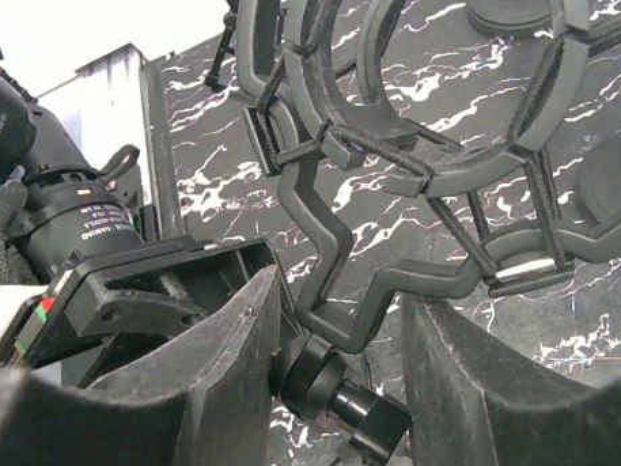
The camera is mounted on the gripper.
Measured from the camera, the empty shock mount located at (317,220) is 0.120 m away.
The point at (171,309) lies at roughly 0.217 m from the camera.
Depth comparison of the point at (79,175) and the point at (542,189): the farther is the point at (79,175).
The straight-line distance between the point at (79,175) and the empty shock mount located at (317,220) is 0.188 m.
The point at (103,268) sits 0.208 m from the camera.
